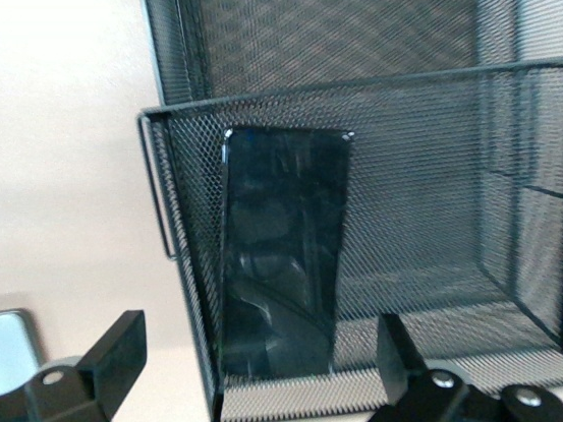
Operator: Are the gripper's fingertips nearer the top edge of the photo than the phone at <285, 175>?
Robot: no
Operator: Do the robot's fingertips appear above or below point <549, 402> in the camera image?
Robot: above
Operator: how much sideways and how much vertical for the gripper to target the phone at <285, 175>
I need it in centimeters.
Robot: 1 cm to the right and 5 cm up
